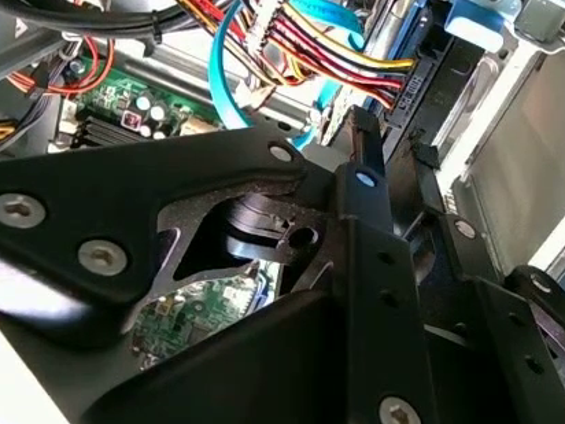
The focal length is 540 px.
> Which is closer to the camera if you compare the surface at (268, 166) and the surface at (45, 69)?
surface at (268, 166)
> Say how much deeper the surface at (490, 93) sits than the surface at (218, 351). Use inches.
3.5
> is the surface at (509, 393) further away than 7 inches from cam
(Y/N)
N.
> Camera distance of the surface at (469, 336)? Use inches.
3.6
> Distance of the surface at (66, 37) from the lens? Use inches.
11.2
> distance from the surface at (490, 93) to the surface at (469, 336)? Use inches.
3.9
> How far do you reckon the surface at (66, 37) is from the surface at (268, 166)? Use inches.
8.8
